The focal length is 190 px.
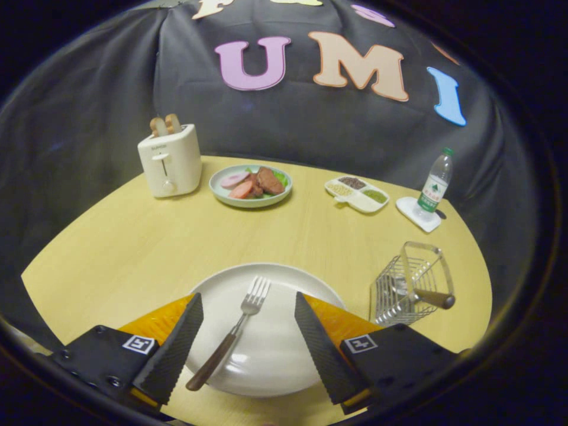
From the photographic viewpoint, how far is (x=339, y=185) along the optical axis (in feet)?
1.809

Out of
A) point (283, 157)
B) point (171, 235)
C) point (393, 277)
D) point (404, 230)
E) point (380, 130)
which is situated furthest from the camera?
point (283, 157)

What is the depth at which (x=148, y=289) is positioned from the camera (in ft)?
0.733

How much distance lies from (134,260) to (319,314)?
1.093ft

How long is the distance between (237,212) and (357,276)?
0.288 m

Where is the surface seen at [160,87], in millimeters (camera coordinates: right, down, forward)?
(-560, -723, 600)

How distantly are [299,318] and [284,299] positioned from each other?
0.118m

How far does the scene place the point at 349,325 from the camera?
9.1cm

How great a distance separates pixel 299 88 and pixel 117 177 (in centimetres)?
93.7

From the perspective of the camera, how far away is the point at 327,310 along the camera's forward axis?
0.371 feet

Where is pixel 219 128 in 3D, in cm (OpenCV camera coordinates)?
(-26.9, -43.3, 74.3)

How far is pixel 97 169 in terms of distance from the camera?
55.4 centimetres

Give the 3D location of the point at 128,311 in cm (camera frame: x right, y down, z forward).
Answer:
(-22.5, 16.9, 18.0)

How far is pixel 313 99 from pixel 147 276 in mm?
778

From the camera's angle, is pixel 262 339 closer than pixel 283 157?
Yes

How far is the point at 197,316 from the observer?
11.1 centimetres

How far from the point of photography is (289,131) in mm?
706

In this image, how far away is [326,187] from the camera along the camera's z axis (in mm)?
533

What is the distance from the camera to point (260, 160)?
2.709 ft

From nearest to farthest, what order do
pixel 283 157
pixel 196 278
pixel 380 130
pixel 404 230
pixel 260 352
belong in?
pixel 260 352 → pixel 196 278 → pixel 404 230 → pixel 380 130 → pixel 283 157

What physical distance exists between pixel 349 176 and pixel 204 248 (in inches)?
20.71

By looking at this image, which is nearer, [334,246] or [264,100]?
[334,246]

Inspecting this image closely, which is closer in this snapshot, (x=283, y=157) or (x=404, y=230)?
(x=404, y=230)
